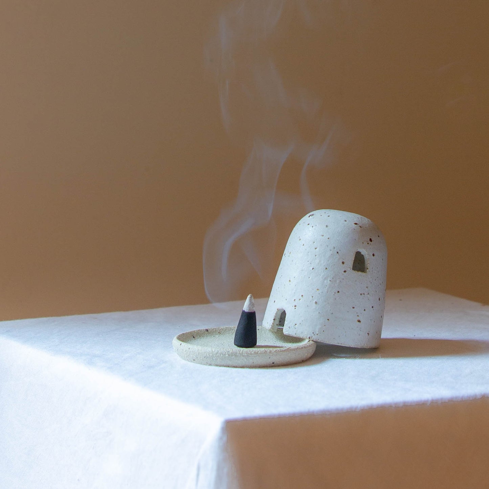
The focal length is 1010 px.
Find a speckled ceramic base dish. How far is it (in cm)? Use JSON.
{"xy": [237, 355], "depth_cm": 59.3}
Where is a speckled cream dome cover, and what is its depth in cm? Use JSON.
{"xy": [331, 281], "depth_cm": 64.1}
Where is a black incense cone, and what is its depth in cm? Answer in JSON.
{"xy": [246, 326], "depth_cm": 61.9}
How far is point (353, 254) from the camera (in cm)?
64.6
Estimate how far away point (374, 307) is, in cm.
64.6
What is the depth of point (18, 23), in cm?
85.8
